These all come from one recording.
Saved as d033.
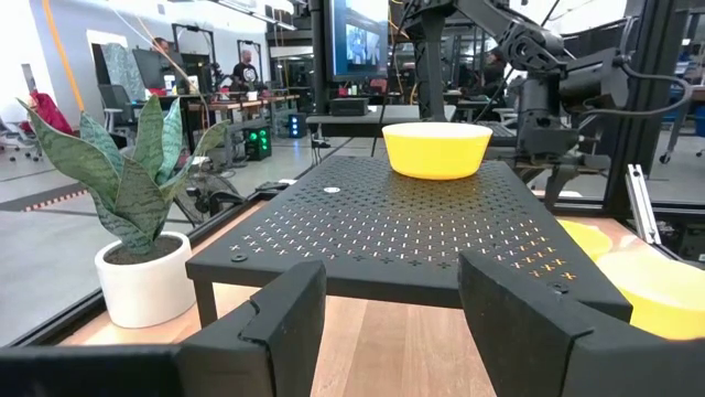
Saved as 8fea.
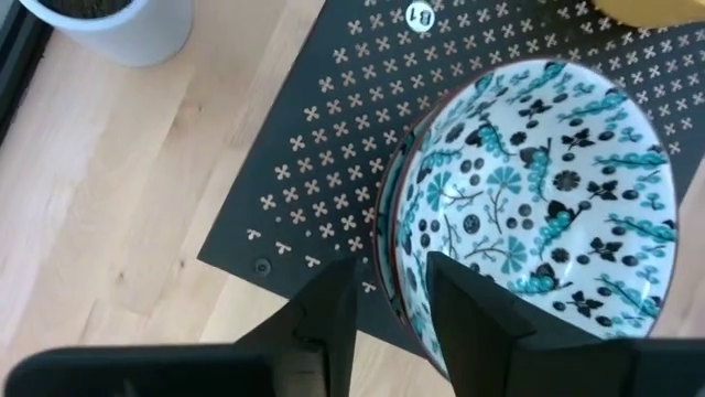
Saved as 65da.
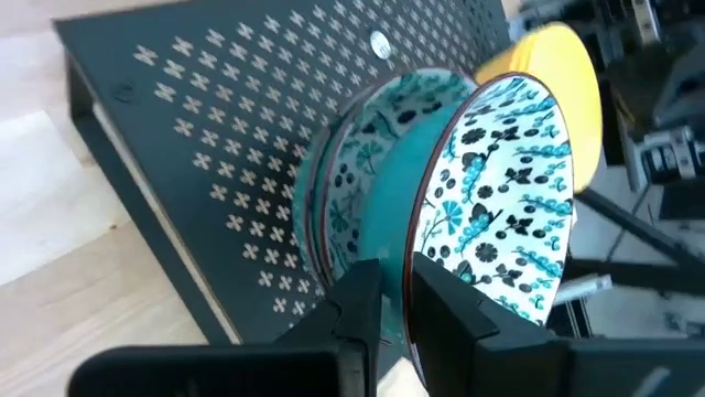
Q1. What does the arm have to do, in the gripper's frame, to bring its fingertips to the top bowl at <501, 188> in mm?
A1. Right: 64 mm; up: 1 mm; forward: 75 mm.

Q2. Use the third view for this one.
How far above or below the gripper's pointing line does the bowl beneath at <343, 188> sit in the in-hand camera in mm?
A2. Up: 14 mm.

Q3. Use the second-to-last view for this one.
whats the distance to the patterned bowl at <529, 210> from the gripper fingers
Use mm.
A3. 91 mm.

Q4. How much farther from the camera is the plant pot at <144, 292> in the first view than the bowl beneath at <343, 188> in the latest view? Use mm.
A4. 237 mm.

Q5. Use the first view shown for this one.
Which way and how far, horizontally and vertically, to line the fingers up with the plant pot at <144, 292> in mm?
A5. Left: 232 mm; down: 161 mm.

